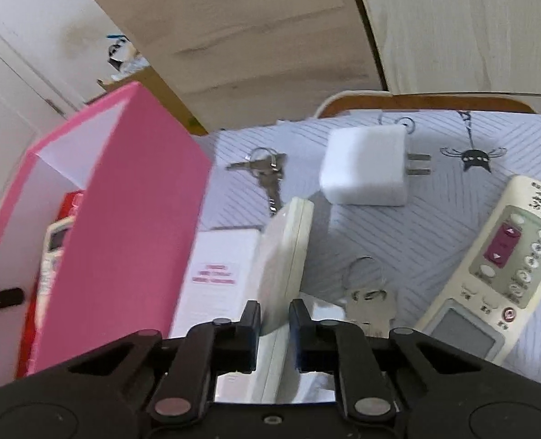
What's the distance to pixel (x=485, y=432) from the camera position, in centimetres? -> around 4.1 centimetres
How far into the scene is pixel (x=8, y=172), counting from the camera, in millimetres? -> around 1032 millimetres
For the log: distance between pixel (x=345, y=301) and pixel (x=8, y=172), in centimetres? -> around 139.4 centimetres
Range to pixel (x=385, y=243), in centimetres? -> around 19.8 centimetres
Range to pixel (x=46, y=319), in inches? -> around 6.0 inches
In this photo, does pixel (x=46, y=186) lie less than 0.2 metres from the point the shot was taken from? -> no
